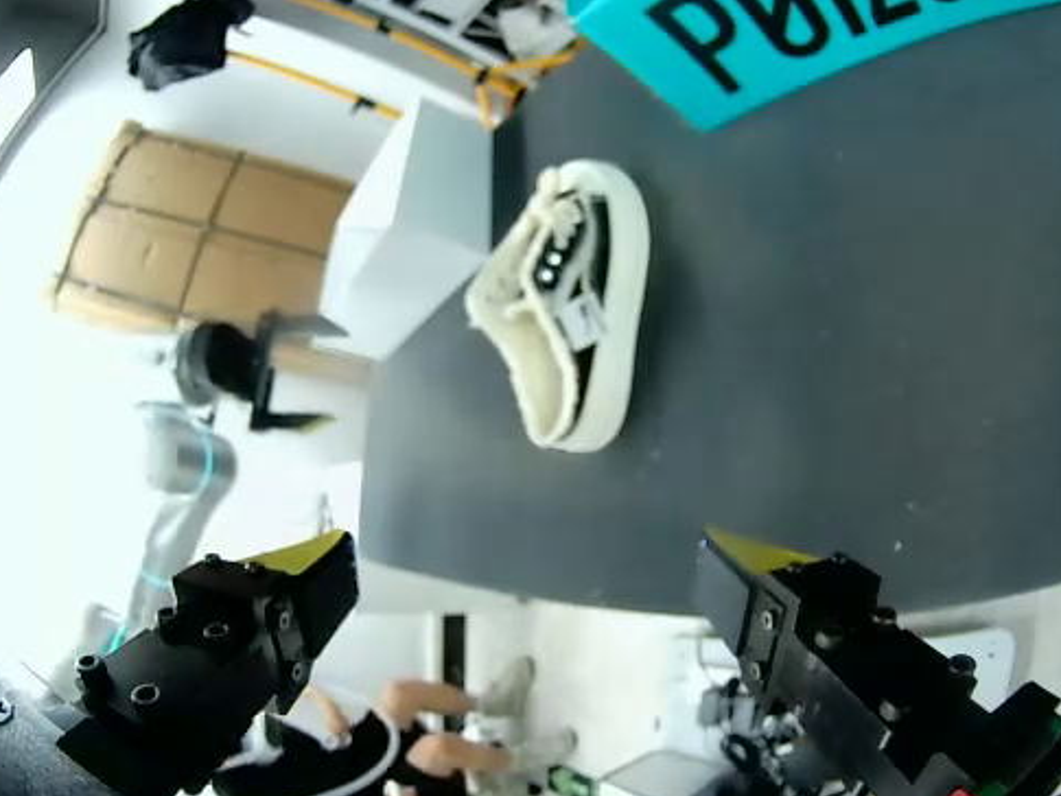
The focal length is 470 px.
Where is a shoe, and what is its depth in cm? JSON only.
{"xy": [569, 305], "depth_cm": 33.0}
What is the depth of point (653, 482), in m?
0.311
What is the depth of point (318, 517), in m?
1.451
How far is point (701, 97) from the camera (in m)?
0.297
